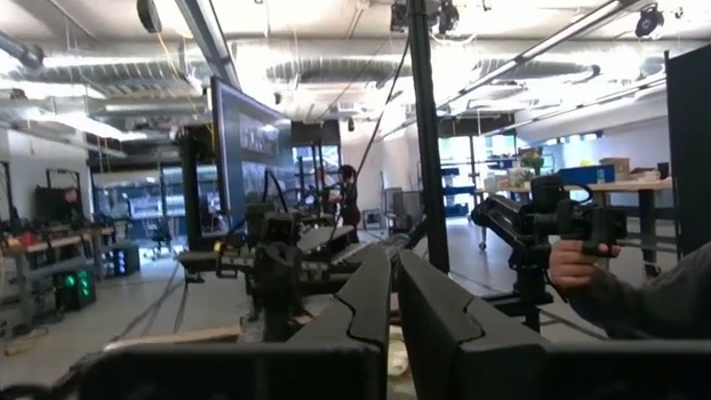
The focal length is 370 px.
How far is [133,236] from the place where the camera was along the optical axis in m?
4.745

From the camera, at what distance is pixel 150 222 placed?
188.87 inches

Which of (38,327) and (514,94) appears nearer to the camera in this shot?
(38,327)

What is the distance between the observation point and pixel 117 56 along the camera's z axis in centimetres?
364.1

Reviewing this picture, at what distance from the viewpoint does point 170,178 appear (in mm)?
4897

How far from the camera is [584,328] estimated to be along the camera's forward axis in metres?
2.380

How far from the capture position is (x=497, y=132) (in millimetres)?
4895

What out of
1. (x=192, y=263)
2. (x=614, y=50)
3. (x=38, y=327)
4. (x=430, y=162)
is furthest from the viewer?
(x=614, y=50)

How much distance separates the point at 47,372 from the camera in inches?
91.84

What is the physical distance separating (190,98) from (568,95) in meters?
4.779

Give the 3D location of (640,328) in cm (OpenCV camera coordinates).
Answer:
(42.5, 19.2, 53.8)

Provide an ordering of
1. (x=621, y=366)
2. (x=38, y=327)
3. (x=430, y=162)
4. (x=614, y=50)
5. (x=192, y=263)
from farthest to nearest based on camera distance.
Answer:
(x=614, y=50) > (x=38, y=327) > (x=192, y=263) > (x=430, y=162) > (x=621, y=366)

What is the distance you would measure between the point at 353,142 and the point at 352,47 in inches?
50.99

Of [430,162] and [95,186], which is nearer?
[430,162]

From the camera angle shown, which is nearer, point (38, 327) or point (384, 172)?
point (38, 327)

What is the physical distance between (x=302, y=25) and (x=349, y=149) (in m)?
1.684

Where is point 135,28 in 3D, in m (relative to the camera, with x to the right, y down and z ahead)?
(-2.085, -1.630, 3.514)

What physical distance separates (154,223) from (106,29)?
2.329m

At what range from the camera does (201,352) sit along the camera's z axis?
3.5cm

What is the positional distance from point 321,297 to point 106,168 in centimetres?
502.3

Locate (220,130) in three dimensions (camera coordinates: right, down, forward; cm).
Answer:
(-36.6, -18.7, 100.3)

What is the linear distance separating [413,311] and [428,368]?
13 mm

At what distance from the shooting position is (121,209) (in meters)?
4.765
